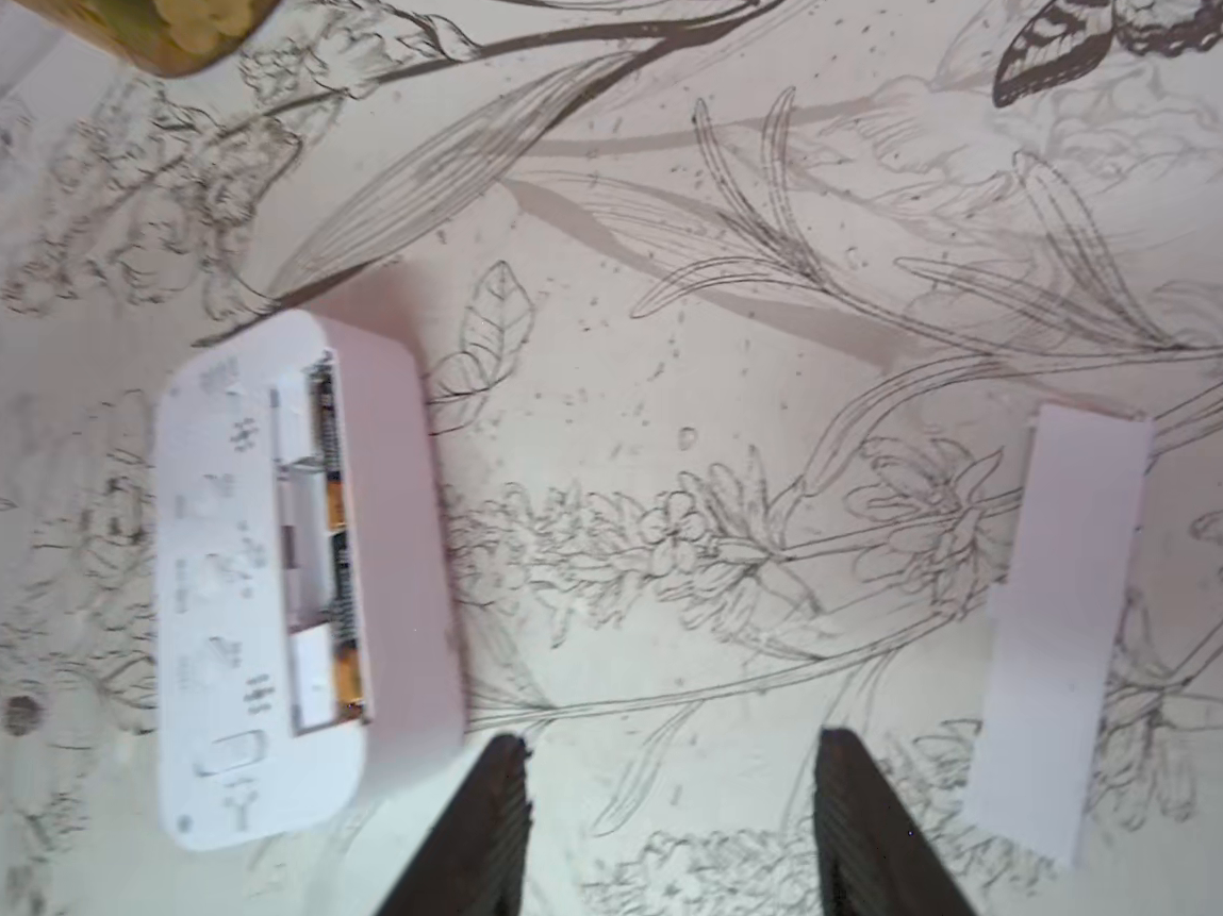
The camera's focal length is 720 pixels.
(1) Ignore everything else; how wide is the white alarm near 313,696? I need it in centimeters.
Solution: 8.6 cm
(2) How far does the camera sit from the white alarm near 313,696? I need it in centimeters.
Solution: 19.5 cm
